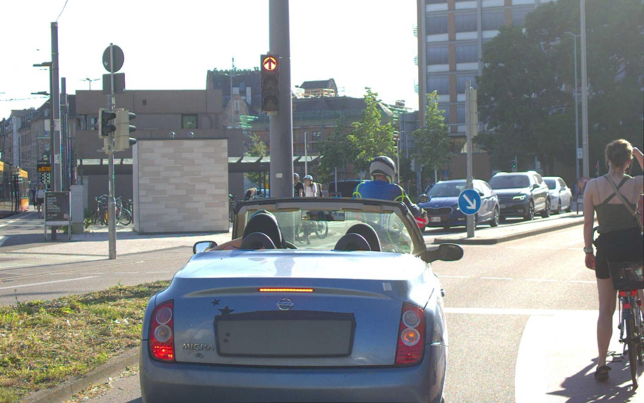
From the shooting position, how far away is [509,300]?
14.7 metres

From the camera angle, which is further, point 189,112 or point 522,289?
point 189,112

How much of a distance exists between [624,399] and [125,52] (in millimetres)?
18290

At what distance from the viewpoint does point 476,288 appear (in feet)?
52.6

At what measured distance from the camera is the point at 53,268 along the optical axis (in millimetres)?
21924

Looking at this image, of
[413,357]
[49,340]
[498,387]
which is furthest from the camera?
[49,340]

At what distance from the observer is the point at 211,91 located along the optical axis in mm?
72584

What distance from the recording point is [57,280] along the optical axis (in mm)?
18985

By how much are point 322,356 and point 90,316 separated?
624 cm

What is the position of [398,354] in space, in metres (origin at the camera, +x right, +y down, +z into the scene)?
(0.39, 0.78, 5.75)

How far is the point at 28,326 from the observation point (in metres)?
10.7

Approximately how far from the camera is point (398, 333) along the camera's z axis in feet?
19.1

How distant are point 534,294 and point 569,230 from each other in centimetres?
1706

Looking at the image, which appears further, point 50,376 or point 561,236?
point 561,236

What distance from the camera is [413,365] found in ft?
18.9

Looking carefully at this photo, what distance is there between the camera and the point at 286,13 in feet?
53.9

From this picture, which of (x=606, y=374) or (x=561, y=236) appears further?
(x=561, y=236)

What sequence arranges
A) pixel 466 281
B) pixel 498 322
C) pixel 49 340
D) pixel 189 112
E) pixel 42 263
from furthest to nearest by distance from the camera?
pixel 189 112 → pixel 42 263 → pixel 466 281 → pixel 498 322 → pixel 49 340

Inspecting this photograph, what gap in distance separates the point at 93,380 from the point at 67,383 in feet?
0.97

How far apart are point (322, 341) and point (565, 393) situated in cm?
320

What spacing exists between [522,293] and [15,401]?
9.54 metres

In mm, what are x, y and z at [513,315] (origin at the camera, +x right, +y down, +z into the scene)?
(2199, 1330, 13066)

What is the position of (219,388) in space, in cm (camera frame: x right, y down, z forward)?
(-50, 95, 575)
